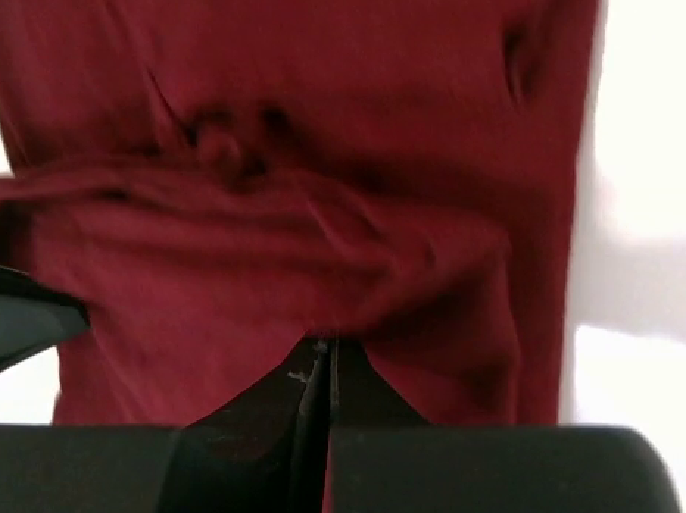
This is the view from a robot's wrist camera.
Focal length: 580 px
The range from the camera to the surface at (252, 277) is 15.9 cm.
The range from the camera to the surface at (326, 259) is 14.8 cm.
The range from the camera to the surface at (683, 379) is 12.9 cm.
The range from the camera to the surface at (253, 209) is 15.4 cm.
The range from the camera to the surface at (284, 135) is 15.2 cm.
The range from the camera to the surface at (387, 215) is 13.5 cm.
